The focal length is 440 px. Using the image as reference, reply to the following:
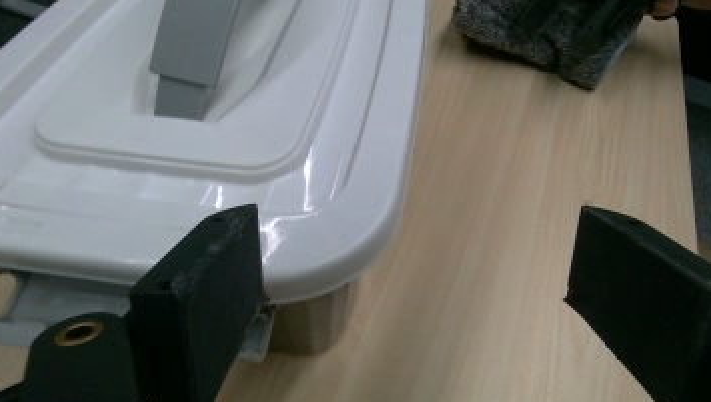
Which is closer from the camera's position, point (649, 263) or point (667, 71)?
point (649, 263)

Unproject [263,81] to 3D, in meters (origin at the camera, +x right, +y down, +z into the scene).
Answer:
(-0.036, -0.047, 0.173)

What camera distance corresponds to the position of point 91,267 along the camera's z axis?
0.13 meters

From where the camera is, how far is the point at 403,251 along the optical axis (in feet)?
0.92

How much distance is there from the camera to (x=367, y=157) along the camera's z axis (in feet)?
0.48

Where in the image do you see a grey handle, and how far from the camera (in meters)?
[203, 31], 0.156 meters

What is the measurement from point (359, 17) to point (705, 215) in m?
1.29

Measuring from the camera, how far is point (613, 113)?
14.23 inches

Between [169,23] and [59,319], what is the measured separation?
105 mm

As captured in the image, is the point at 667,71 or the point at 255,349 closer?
the point at 255,349

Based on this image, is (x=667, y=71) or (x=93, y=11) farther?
(x=667, y=71)

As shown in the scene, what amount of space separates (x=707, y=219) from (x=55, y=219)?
1.40m

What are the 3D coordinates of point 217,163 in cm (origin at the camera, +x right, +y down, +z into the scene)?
(-4.5, -1.3, 14.6)

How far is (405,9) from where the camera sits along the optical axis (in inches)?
8.14

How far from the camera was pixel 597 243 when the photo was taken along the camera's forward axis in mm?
87

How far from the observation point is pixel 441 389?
0.744 ft

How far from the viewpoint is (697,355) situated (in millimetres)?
65

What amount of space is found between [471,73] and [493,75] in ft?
0.07
